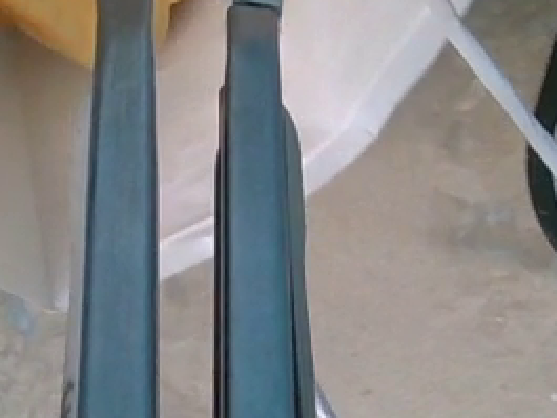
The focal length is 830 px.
the table at <429, 280> range from camera (mm): 270
camera depth of pixel <272, 391> (mm): 82
pixel <276, 213> depth from viewpoint (mm): 91
pixel <528, 7> camera depth (mm): 264
pixel <120, 194> camera range (mm): 88
pixel <51, 368> depth estimate (mm): 339
estimated 3D distance, pixel <276, 213> to the table at <429, 280> (mm): 187
